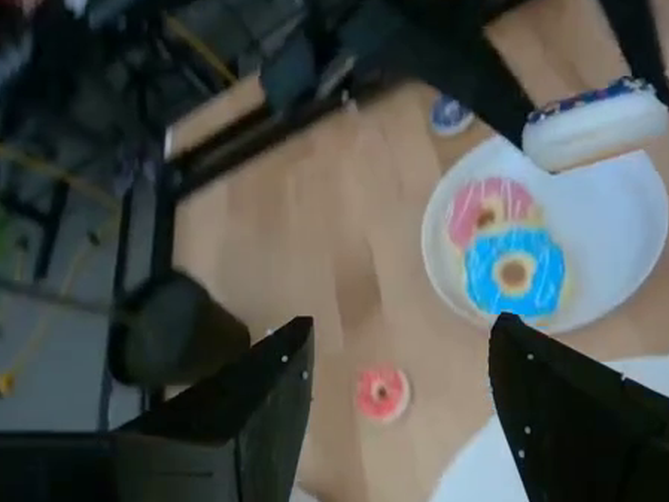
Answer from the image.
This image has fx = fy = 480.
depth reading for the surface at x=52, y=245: 2.75 meters
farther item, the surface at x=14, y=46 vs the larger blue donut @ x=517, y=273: The surface at x=14, y=46
